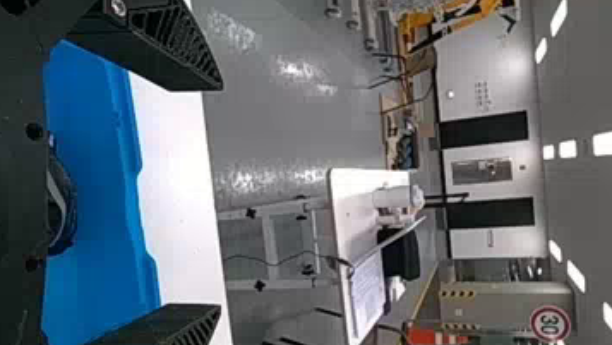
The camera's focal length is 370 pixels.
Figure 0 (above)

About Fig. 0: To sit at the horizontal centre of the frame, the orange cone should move left.
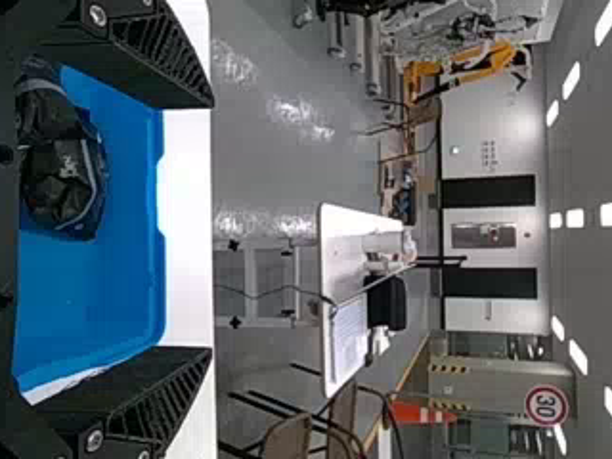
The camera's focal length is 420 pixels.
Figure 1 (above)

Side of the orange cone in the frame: right.
